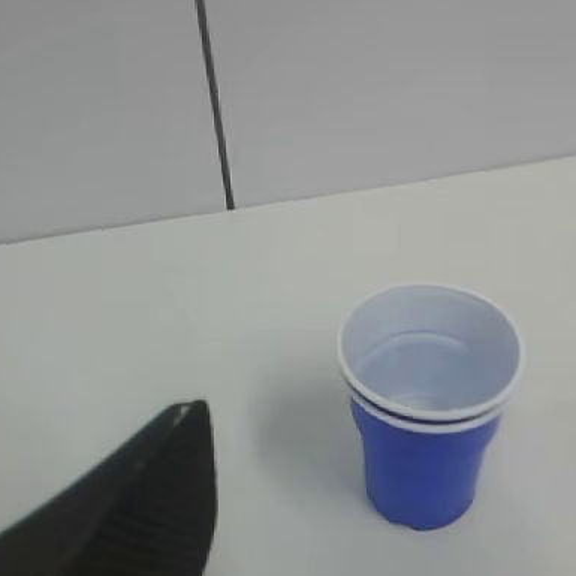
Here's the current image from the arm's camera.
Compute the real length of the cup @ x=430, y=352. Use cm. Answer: Estimated 9.8 cm.
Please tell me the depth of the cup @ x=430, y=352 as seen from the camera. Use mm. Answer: About 312 mm from the camera.
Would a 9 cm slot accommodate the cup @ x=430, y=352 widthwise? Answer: yes
